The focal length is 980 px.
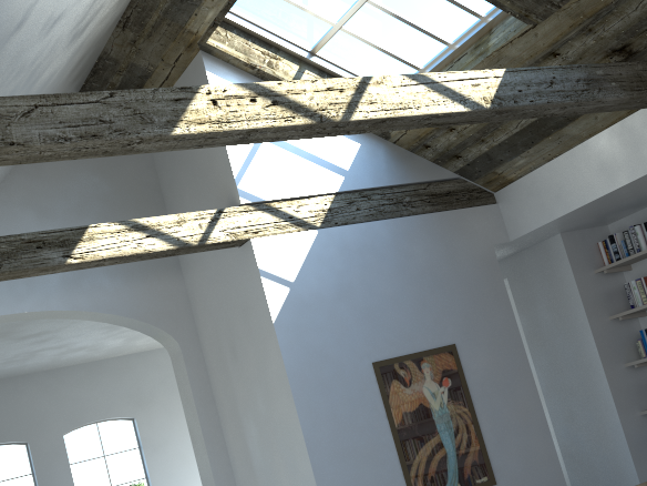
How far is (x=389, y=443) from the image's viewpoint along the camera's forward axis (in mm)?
6686

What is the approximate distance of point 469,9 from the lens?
21.2ft

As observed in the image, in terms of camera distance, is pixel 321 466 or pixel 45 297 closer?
pixel 321 466

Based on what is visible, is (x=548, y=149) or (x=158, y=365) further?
(x=158, y=365)

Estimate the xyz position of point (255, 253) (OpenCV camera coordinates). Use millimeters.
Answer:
(-462, 73, 6656)

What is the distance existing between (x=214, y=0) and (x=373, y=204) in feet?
6.13

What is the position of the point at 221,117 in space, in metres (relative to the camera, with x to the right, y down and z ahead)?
(-0.47, -0.57, 4.53)

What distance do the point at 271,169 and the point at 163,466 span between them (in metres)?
6.71

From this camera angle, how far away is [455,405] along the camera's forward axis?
7036mm

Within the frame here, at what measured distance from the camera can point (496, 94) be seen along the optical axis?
540 centimetres

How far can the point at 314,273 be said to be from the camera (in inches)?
269

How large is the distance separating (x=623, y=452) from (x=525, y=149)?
2542 millimetres

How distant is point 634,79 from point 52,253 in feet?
12.0

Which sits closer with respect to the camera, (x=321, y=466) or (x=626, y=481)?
(x=321, y=466)

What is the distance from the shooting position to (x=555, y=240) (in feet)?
26.5

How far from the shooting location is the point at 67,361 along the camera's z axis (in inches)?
468

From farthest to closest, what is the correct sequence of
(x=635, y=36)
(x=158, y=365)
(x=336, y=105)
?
(x=158, y=365)
(x=635, y=36)
(x=336, y=105)

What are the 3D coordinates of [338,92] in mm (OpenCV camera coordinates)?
(73, -738, 4893)

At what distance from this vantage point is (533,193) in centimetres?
748

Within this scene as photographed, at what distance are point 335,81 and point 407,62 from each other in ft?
7.53

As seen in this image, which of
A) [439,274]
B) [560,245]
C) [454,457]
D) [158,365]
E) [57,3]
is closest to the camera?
[57,3]

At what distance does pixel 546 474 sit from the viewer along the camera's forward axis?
7.23 meters

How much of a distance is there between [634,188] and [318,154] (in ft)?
7.31
